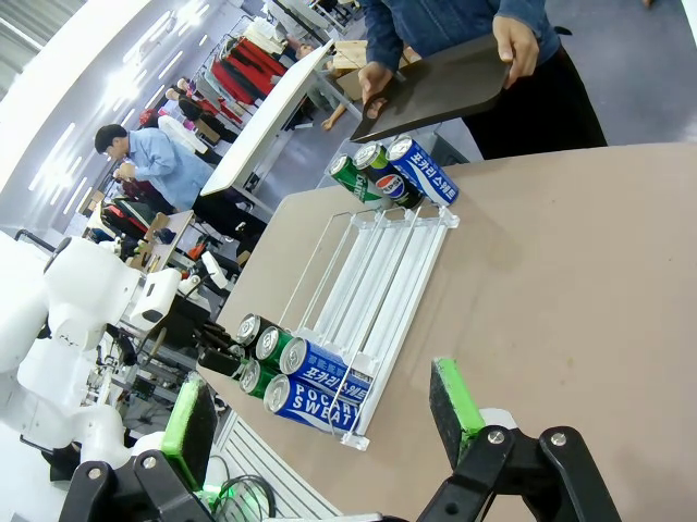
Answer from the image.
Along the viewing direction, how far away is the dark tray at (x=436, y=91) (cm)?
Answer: 74.0 centimetres.
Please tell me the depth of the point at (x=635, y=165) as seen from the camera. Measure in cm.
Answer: 41.0 centimetres.
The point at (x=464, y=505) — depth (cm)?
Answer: 7.1 centimetres.
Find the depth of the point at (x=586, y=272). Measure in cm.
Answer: 40.7 centimetres.
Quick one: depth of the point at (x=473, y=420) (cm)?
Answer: 9.9 centimetres.
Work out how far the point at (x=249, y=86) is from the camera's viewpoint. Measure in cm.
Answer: 381.6 centimetres.
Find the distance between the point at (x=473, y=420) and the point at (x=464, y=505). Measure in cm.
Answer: 3.0 centimetres.
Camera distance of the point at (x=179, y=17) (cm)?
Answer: 370.4 centimetres.
